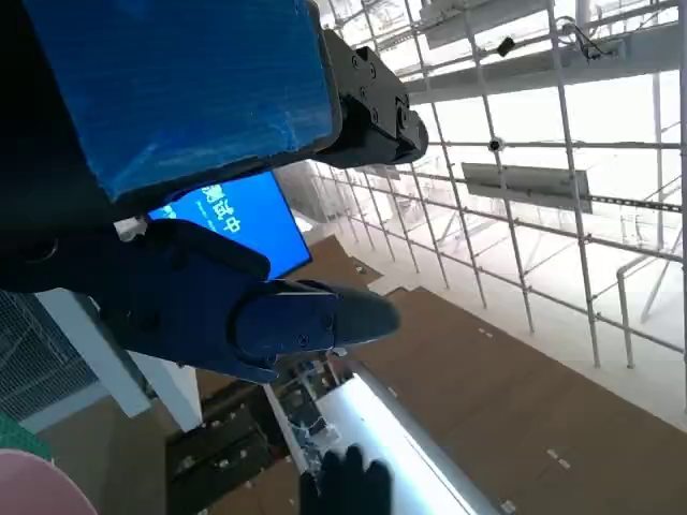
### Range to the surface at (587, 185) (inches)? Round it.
110

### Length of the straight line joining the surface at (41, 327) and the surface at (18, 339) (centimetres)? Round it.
6

